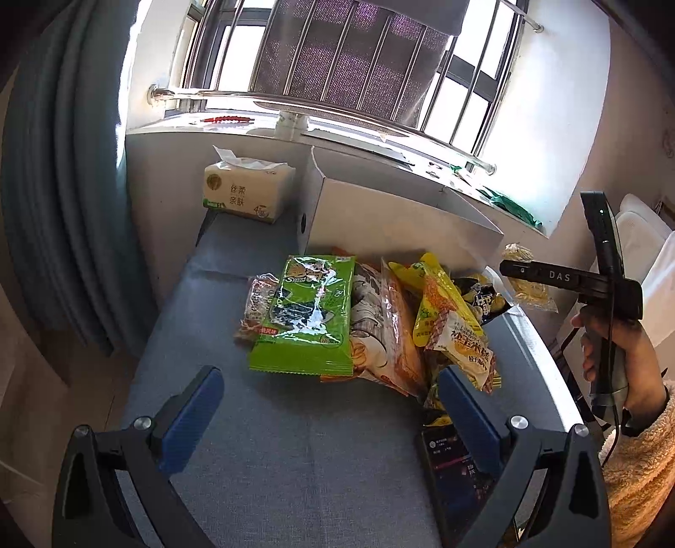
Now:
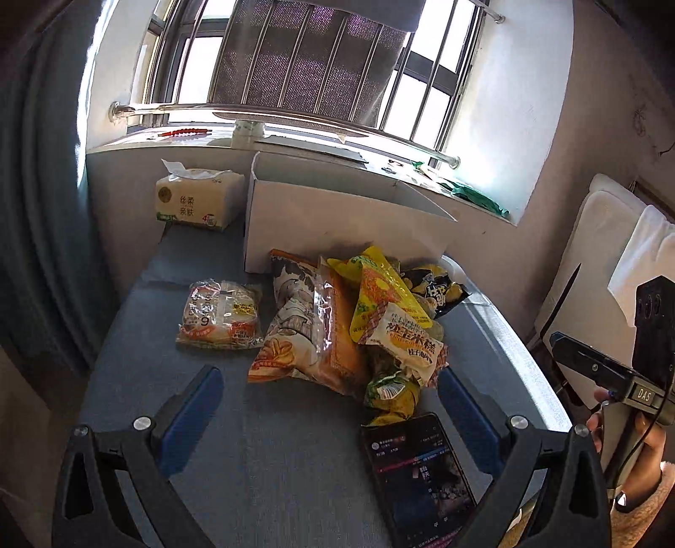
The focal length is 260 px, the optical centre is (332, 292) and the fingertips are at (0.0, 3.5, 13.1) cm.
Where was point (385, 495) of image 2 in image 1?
[438, 490]
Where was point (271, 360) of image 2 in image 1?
[346, 360]
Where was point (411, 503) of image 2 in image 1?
[458, 499]
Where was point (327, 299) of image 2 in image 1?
[392, 302]
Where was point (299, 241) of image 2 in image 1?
[359, 242]
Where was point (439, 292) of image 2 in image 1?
[486, 302]
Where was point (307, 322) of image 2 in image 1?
[378, 325]
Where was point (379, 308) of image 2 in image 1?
[441, 315]
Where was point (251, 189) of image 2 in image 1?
[316, 186]
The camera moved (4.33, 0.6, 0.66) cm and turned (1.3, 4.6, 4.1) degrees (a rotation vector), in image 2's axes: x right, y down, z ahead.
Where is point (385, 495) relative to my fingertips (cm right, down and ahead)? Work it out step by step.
In image 1: (438, 490)
Lens distortion: too large to triangulate
Estimated depth ~ 13.9 cm
Right of the camera ~ 3.7 cm
Down from the camera ~ 14.3 cm
Offset = (right, down, depth) - fingertips = (3.7, 14.3, 13.9) - (0.0, 3.5, 13.1) = (3.7, 10.8, 0.8) cm
Between the fingers? no
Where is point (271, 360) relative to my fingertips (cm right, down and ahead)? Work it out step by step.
In image 1: (346, 360)
Lens distortion: small
Without the rotation = (346, 360) rotated by (-1.3, -4.6, -4.1) degrees = (330, 366)
Parallax in x = 330 - 271 = 59 px
Pixels from centre = 330 - 332 = -2 px
Depth = (focal length * move right - pixels from centre * move ahead) / parallax = (260 * 4.33 - (-2) * 0.66) / 59 = (1125.8 - (-1.32)) / 59 = 1127.12 / 59 = 19.1 cm
Right of the camera ~ -4.7 cm
Down from the camera ~ 5.2 cm
Offset = (right, down, depth) - fingertips = (-4.7, 5.2, 19.1) - (0.0, 3.5, 13.1) = (-4.7, 1.7, 6.0) cm
Between the fingers? no
